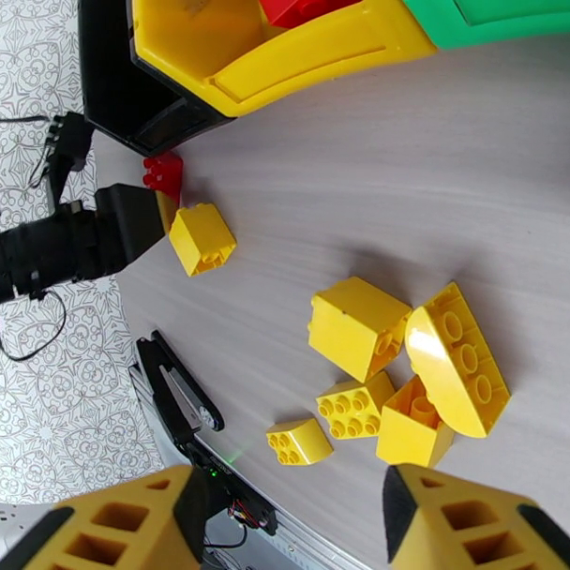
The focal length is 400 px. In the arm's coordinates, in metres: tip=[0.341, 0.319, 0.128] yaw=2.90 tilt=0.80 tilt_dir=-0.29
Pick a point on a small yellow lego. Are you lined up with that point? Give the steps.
Small yellow lego: at (203, 242)
Going straight down, the gripper lands at: (489, 322)
Error right in the picture ≈ -0.192 m
Error up in the picture ≈ -0.003 m
Picture right, in the arm's axes = (cos(yaw), sin(yaw)) = (cos(2.90), sin(2.90)) = (-0.971, 0.239)
Picture up, in the arm's axes = (-sin(yaw), cos(yaw)) = (-0.239, -0.971)
Move = error right × picture right + error up × picture up = -0.192 × (-0.971, 0.239) + (-0.003) × (-0.239, -0.971) = (0.187, -0.043) m
Goal = tip + move = (0.341, 0.319) + (0.187, -0.043) = (0.528, 0.276) m
Length of the move = √(0.187² + (-0.043)²) = 0.192 m
Lined up (within 0.02 m)? 0.192 ≥ 0.02, so no
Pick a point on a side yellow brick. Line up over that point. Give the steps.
Side yellow brick: at (299, 442)
Going straight down, the gripper lands at: (489, 322)
Error right in the picture ≈ -0.106 m
Error up in the picture ≈ -0.138 m
Picture right, in the arm's axes = (cos(yaw), sin(yaw)) = (cos(2.90), sin(2.90)) = (-0.971, 0.239)
Picture up, in the arm's axes = (-sin(yaw), cos(yaw)) = (-0.239, -0.971)
Move = error right × picture right + error up × picture up = -0.106 × (-0.971, 0.239) + (-0.138) × (-0.239, -0.971) = (0.136, 0.109) m
Goal = tip + move = (0.341, 0.319) + (0.136, 0.109) = (0.477, 0.428) m
Length of the move = √(0.136² + 0.109²) = 0.174 m
Lined up already (within 0.02 m)? 0.174 ≥ 0.02, so no
